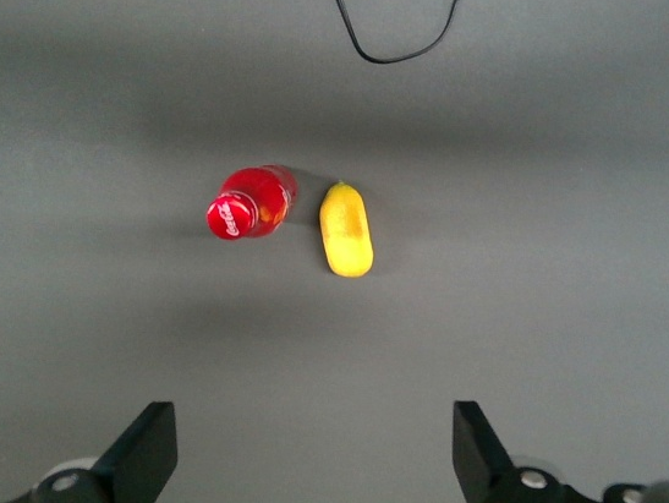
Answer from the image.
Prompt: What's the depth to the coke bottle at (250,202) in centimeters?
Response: 28.4

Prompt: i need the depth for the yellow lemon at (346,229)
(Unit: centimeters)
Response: 41.5

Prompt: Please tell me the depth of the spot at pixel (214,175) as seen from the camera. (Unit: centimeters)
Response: 45.0

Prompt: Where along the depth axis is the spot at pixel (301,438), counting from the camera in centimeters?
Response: 50.4

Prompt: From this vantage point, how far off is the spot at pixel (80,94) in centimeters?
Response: 43.6

